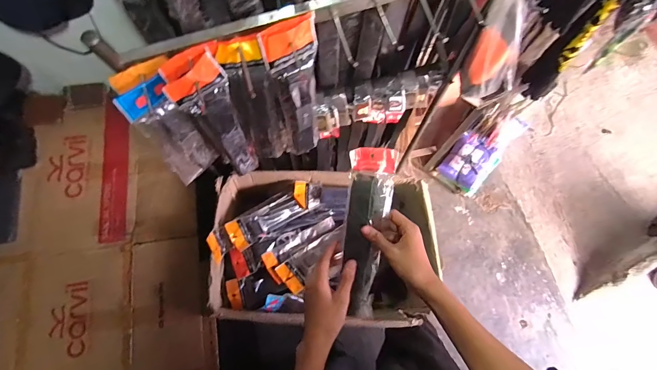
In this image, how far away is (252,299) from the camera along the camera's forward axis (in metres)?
0.825

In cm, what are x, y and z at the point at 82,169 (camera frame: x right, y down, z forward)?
(-69.1, -4.3, 91.6)

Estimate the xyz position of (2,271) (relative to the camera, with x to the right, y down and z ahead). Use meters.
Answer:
(-0.829, 0.219, 0.831)

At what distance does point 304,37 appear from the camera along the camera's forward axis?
1.570ft

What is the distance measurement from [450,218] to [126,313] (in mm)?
1361

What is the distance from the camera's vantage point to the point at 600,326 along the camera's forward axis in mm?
1459

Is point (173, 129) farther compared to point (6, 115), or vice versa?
point (6, 115)

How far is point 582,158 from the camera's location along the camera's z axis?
1.829 m

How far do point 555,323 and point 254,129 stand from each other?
1.572m

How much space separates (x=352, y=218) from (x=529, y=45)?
0.665m

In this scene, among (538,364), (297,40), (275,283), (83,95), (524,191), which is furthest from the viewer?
(524,191)

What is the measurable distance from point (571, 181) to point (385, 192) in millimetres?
1787

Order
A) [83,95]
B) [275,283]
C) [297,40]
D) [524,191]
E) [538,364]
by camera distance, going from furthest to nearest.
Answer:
[524,191] → [538,364] → [83,95] → [275,283] → [297,40]

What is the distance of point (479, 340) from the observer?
44.6 cm

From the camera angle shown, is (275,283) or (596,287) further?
(596,287)

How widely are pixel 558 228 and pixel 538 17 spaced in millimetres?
1255

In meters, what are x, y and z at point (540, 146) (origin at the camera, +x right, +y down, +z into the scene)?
(1.182, -0.216, 1.825)

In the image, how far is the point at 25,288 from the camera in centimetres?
84.0

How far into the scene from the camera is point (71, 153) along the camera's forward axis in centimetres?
93.1

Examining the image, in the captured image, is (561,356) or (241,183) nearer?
(241,183)

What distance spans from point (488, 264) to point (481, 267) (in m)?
0.040

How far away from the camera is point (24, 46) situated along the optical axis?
83.9 centimetres

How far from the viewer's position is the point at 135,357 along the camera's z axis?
774mm
